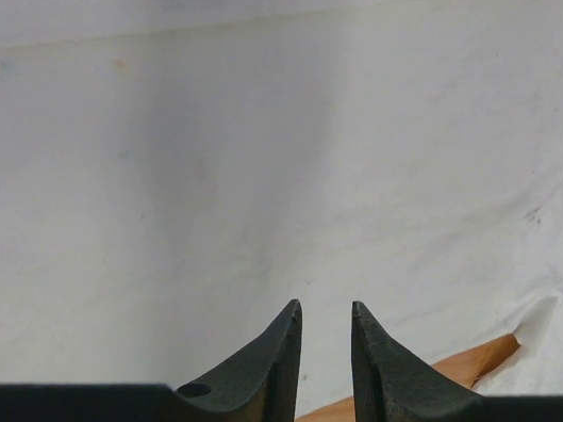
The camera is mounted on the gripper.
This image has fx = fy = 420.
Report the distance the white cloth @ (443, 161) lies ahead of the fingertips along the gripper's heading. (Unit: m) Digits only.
0.13
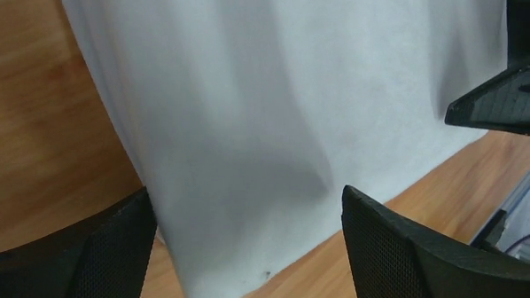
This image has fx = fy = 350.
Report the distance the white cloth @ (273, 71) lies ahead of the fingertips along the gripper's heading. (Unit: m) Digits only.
0.03
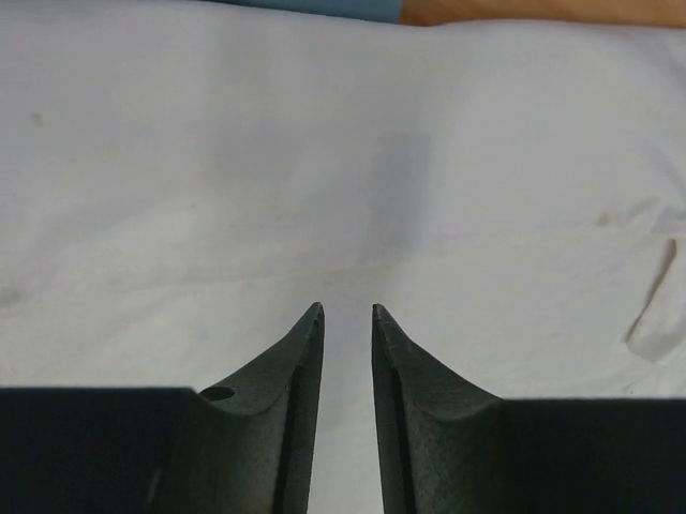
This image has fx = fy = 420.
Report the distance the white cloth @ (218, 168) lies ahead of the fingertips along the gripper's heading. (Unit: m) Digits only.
0.06
